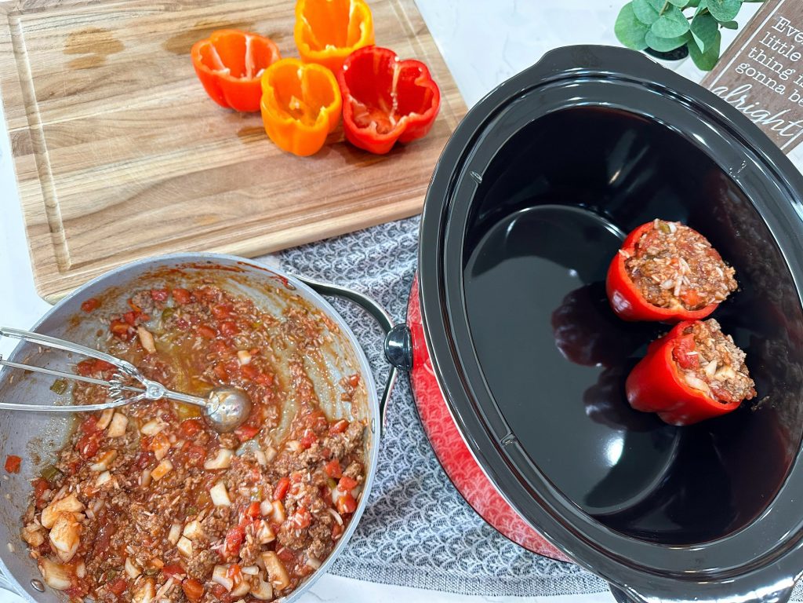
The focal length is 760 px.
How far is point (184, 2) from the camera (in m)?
0.659
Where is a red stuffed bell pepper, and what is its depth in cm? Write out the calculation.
Location: (666, 274)
Edges: (605, 279), (732, 274)
Size in the image = sqrt((732 - 605)^2 + (279 - 274)^2) = 127 px
Real size ≈ 8.9 cm
Distance = focal length * real size / size in the image = 760 * 8.9 / 127 = 53.3 cm
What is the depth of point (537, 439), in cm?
52.5
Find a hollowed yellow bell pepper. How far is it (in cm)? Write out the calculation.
Location: (299, 105)
Edges: (294, 59), (305, 156)
Size in the image = sqrt((305 - 294)^2 + (156 - 59)^2) = 98 px
Real size ≈ 7.9 cm
Distance = focal length * real size / size in the image = 760 * 7.9 / 98 = 61.3 cm
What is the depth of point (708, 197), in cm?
54.0
